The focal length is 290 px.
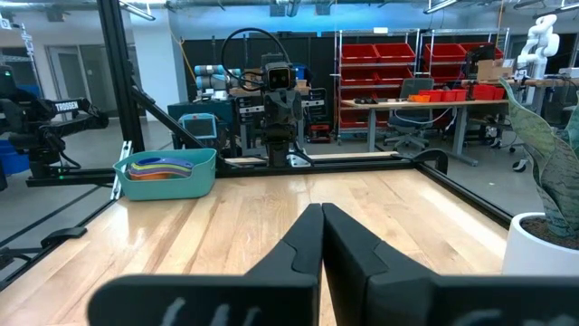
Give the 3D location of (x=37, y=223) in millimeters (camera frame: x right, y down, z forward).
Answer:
(-1917, 437, 2202)

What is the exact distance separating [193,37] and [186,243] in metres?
4.719

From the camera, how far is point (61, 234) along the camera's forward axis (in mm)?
471

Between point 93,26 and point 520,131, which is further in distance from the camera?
point 93,26

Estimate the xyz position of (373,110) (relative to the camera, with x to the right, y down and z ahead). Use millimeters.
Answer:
(910, -596, 3201)

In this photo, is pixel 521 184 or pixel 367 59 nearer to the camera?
pixel 521 184

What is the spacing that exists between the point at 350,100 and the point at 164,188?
10.004 feet

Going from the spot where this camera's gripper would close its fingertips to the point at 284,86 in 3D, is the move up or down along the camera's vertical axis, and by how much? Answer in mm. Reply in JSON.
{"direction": "up", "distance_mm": 178}

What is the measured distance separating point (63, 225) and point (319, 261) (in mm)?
2899

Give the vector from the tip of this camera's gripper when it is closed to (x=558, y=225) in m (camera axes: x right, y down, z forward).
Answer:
(0.275, 0.045, 0.199)

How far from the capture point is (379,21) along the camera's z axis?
172.39 inches

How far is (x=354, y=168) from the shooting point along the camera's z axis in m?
0.745

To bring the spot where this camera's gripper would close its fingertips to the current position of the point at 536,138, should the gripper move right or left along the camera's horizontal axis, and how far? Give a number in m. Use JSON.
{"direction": "right", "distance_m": 0.237}

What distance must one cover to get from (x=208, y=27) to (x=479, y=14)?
13.386 feet

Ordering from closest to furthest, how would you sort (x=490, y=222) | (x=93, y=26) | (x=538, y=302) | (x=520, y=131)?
(x=538, y=302), (x=520, y=131), (x=490, y=222), (x=93, y=26)

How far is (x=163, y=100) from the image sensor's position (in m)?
4.565

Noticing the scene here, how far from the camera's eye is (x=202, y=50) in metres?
4.072

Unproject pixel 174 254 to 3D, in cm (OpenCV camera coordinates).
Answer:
(-16.6, 12.8, 41.8)

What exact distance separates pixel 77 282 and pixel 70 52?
5.272 metres

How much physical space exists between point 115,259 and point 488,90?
3621 millimetres

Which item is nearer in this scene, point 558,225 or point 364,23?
point 558,225

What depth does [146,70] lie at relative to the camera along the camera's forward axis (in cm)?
448.5

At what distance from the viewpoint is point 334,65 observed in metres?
3.792

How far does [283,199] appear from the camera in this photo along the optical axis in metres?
0.592

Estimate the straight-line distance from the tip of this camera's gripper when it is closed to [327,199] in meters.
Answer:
0.484

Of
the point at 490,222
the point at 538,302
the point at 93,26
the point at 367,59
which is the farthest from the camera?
the point at 93,26

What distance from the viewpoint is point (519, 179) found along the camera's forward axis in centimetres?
269.5
